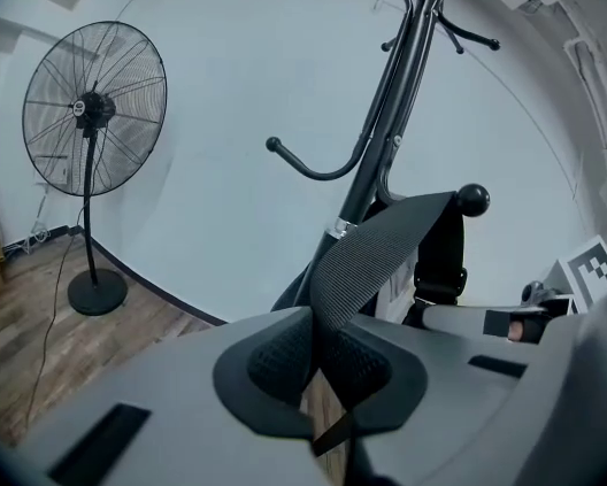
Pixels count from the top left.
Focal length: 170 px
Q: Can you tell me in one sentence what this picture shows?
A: A wide-angle view past a gripper's dark jaws shows a black rack with ball-tipped hooks and a strap hanging from it, with pale walls and a wooden floor around it.
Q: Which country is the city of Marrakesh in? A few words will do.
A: Morocco, in North Africa
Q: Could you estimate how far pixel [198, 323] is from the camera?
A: 1.040 metres
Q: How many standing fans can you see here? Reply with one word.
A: One
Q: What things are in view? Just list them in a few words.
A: Fan, coat rack, black strap, gripper, cable, black-and-white marker
